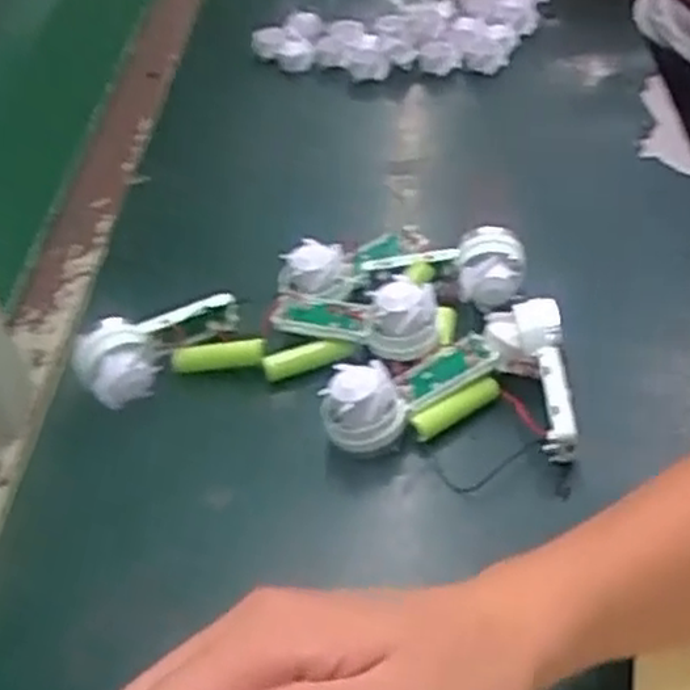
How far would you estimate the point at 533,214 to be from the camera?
0.593m

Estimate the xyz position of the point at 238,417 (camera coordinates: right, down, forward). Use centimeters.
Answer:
(-5.7, 3.9, 49.5)

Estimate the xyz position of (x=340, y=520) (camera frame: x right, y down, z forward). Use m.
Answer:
(-0.002, 0.086, 0.451)

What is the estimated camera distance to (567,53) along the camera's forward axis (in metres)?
0.746

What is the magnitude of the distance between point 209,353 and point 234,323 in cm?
3.2

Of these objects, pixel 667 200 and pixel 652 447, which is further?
pixel 667 200

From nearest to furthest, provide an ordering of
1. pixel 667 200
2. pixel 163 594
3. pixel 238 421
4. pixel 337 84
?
pixel 163 594 → pixel 238 421 → pixel 667 200 → pixel 337 84

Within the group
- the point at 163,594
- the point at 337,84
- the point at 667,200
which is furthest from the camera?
the point at 337,84

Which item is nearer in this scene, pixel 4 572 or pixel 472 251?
pixel 4 572

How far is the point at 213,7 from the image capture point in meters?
0.855

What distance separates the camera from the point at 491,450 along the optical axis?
461 millimetres

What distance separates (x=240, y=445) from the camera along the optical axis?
485 millimetres

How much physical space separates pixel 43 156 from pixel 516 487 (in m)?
1.586

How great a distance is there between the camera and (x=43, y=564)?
0.451 meters

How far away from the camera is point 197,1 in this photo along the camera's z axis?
2.830 feet

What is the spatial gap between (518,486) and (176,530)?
0.169 meters

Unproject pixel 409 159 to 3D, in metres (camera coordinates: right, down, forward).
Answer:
(0.045, -0.128, 0.656)

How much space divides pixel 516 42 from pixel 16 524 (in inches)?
21.01

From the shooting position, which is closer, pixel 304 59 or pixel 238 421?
pixel 238 421

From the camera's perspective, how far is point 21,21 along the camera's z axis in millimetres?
1698

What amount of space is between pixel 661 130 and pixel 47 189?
1.461m

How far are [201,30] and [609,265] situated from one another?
0.440 metres

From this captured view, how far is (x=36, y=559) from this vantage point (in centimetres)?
45.2
